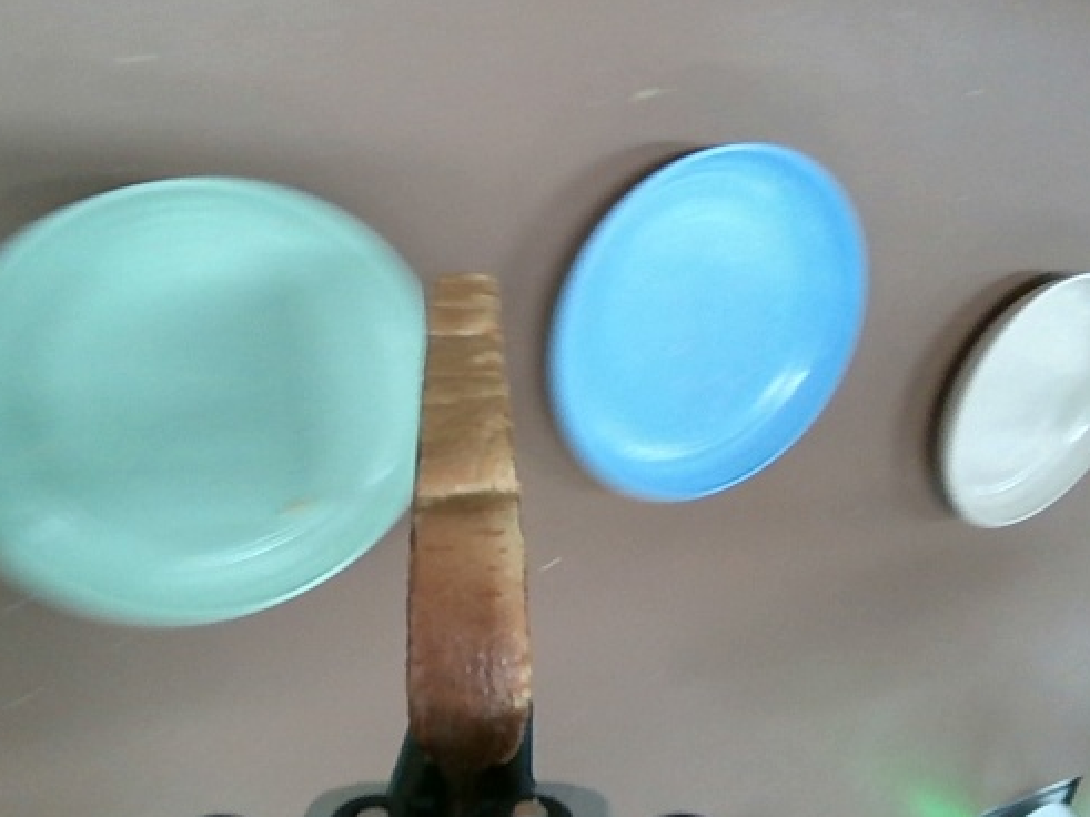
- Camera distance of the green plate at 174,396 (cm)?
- approx. 37.4 centimetres
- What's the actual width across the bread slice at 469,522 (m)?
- approx. 0.017 metres
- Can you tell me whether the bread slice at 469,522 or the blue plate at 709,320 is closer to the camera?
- the bread slice
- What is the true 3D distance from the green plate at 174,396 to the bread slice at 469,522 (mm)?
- approx. 281 millimetres
